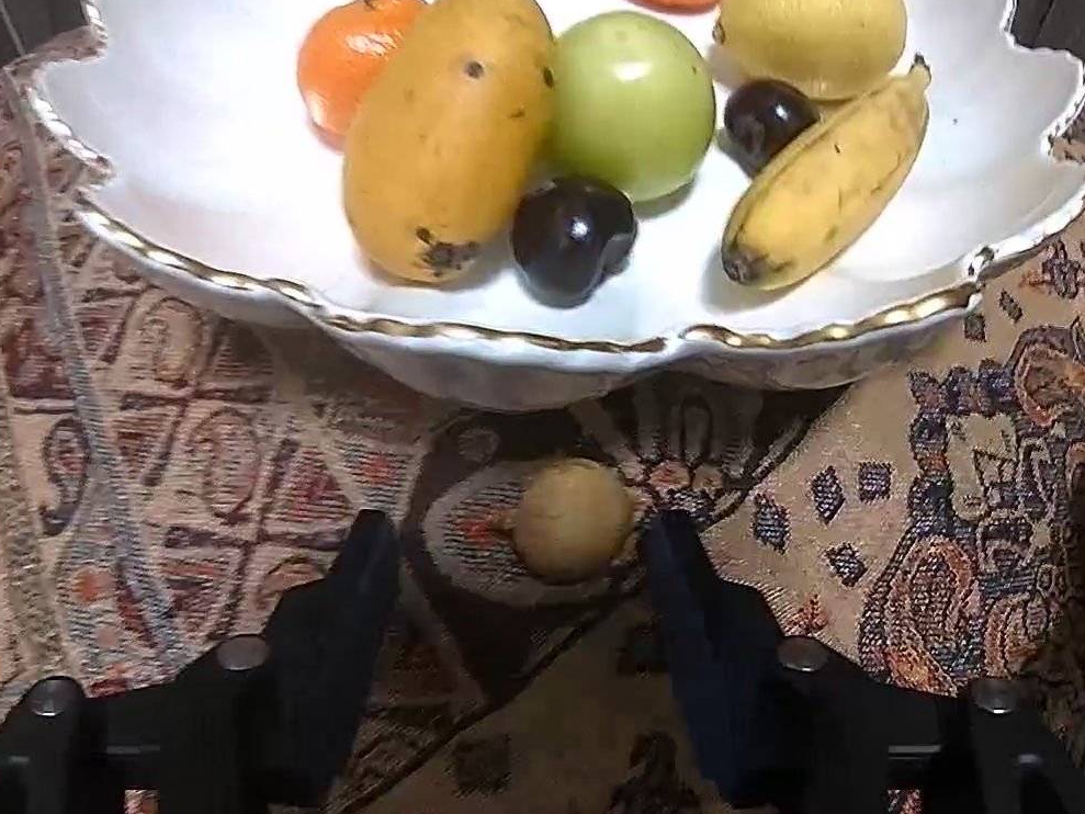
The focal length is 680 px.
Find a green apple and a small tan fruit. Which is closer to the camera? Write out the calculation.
Green apple: at (634, 104), depth ≈ 14.4 cm
Small tan fruit: at (571, 518), depth ≈ 11.7 cm
Compare the depths: 11.7 < 14.4
Answer: small tan fruit
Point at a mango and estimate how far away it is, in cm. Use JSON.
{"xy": [448, 137], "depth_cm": 12.4}
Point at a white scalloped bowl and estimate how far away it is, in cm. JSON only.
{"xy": [179, 126], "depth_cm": 15.0}
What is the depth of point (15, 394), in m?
0.147
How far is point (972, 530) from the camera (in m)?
0.128
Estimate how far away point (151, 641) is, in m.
0.115
